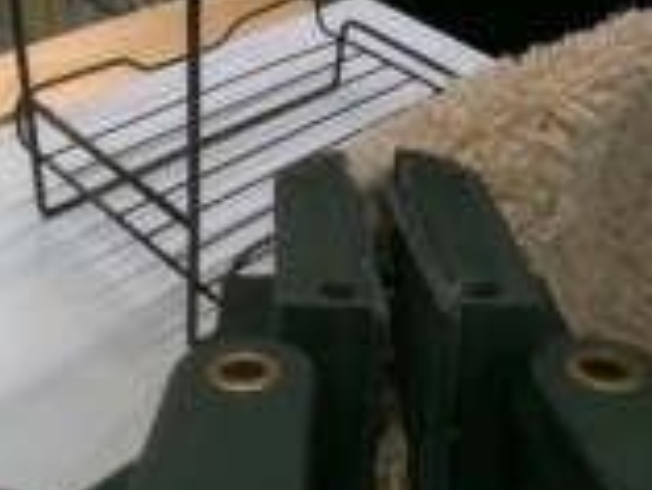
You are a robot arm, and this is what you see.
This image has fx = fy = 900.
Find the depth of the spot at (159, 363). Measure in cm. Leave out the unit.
34.6

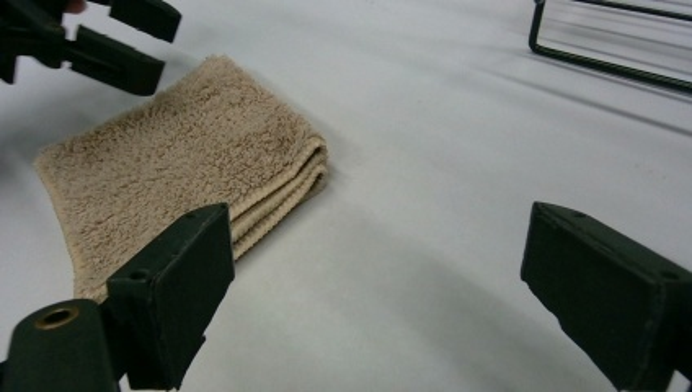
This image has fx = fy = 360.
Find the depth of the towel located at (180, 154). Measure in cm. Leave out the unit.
18.8

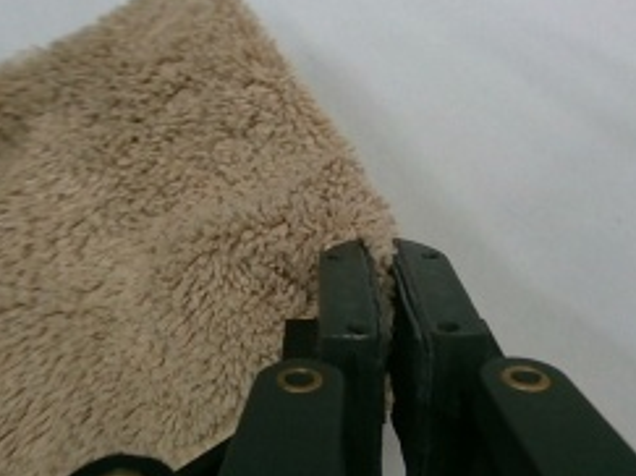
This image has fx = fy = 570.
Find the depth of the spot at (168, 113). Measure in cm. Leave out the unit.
15.5

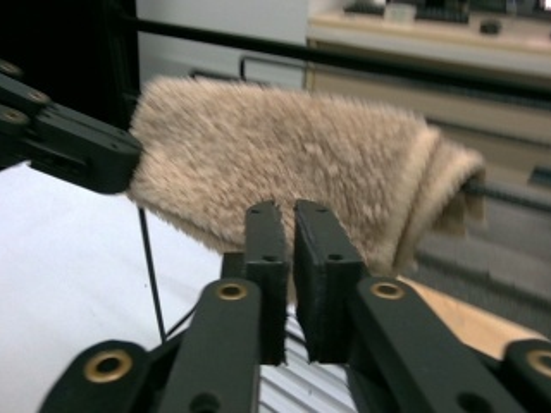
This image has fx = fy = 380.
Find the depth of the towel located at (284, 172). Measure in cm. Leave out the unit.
15.9

